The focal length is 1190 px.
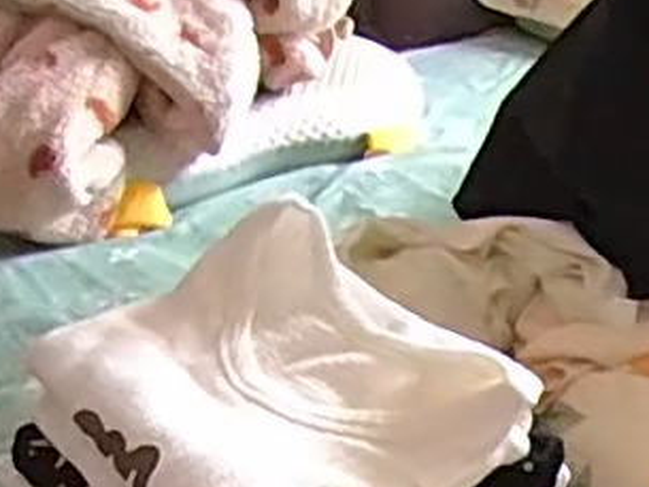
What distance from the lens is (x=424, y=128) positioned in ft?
4.451

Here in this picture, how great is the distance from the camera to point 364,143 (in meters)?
1.282

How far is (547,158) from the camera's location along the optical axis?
787 millimetres

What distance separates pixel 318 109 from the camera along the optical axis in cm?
124.9

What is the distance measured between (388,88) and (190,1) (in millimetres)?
286

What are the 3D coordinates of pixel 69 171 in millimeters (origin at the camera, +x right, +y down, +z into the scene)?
(-224, -63, 1029)

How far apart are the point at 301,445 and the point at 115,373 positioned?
9.4 centimetres

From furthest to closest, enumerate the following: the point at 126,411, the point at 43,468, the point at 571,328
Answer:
the point at 571,328, the point at 43,468, the point at 126,411

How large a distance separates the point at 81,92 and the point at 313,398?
615 millimetres

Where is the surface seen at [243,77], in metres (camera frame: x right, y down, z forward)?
(-0.079, -0.161, 1.151)

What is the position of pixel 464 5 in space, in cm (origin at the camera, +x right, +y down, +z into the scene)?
(20.8, -35.4, 178.2)

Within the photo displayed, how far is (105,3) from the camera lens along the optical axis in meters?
1.101

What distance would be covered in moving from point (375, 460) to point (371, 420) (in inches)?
0.90

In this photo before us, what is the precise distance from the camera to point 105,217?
1.098 m

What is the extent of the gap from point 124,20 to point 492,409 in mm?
727

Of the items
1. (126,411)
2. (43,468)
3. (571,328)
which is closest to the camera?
(126,411)

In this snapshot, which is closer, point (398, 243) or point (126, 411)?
point (126, 411)

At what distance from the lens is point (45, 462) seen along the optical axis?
0.544 m

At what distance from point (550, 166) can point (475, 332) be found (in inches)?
4.70

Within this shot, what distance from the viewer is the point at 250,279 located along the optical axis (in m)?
0.568

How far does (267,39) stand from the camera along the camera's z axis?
120.1 centimetres

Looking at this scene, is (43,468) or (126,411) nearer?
(126,411)
